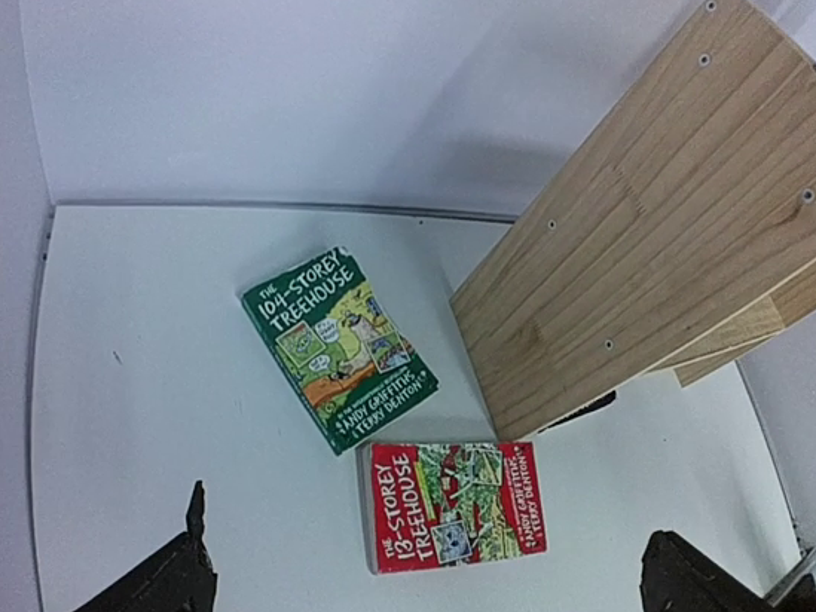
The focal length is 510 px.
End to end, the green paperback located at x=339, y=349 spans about nineteen centimetres.
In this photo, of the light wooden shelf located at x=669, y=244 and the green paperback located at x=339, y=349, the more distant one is the green paperback.
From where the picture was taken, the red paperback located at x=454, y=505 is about fifty centimetres away.
